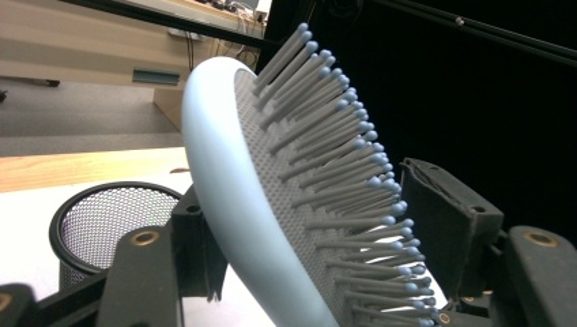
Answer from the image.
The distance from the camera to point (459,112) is 104 centimeters.
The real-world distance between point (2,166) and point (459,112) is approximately 119 centimeters.
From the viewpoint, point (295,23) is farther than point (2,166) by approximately 97 centimeters.
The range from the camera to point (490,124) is 98 centimeters.
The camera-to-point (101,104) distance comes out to 173 centimeters.
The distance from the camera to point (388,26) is 120 centimeters.
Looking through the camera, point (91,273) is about 15 centimeters away.
